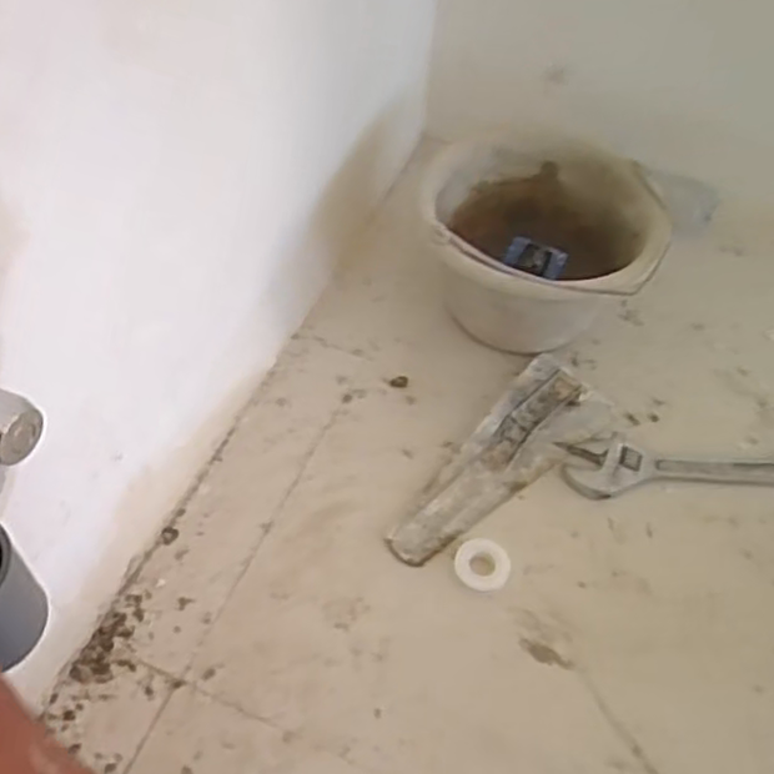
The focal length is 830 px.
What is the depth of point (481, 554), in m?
0.776
